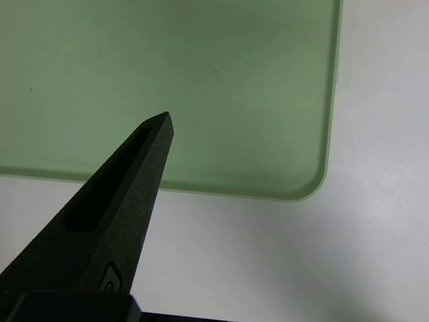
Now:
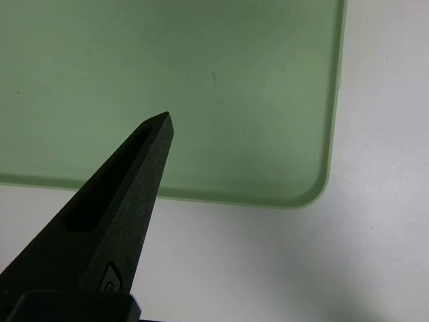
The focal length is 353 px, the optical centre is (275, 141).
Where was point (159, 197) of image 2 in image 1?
[161, 193]
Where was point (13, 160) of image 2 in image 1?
[25, 154]
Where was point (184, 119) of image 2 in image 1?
[186, 116]
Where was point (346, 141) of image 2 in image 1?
[344, 136]
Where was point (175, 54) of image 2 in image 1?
[179, 52]
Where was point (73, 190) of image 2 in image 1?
[80, 184]
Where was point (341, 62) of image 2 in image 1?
[338, 59]
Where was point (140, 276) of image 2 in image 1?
[143, 268]
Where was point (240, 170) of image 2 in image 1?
[241, 164]
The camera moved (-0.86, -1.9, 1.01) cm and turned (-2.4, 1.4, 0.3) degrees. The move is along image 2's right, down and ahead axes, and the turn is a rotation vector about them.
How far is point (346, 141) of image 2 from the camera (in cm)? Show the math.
Match in image 1: (344, 136)
Lens distortion: small
With the camera's turn undone = (344, 136) rotated by (2.4, -1.4, -0.3) degrees = (335, 121)
Shift in y = 121 - 141 = -20 px
Pixels from centre = 121 - 141 = -20 px
Depth = (focal length * move down - pixels from centre * move ahead) / shift = (353 * (-1.9) - (-20) * 1.01) / (-20) = (-670.7 - (-20.2)) / (-20) = -650.5 / (-20) = 32.5 cm
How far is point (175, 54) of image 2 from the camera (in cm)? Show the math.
Match in image 1: (179, 52)
Lens distortion: small
With the camera's turn undone = (179, 52) rotated by (2.4, -1.4, -0.3) degrees = (168, 36)
Shift in y = 36 - 54 = -18 px
Pixels from centre = 36 - 141 = -105 px
Depth = (focal length * move down - pixels from centre * move ahead) / shift = (353 * (-1.9) - (-105) * 1.01) / (-18) = (-670.7 - (-106.05)) / (-18) = -564.65 / (-18) = 31.4 cm
